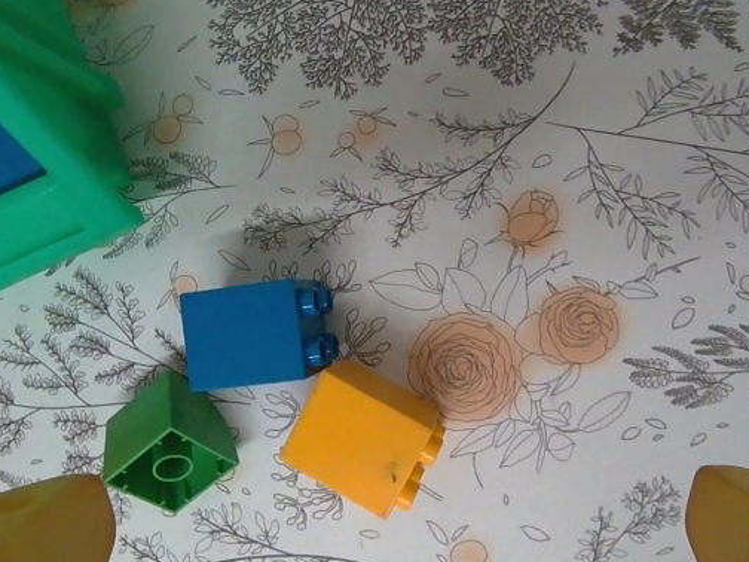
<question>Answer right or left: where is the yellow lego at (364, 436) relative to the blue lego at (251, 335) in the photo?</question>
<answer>right</answer>
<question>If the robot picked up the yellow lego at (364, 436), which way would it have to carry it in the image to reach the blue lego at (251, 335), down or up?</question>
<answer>up</answer>
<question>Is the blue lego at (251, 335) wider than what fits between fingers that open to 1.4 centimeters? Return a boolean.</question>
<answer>true</answer>
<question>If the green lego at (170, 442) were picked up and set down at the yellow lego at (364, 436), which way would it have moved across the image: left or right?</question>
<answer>right</answer>
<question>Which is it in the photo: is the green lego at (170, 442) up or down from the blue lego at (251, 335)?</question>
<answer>down</answer>
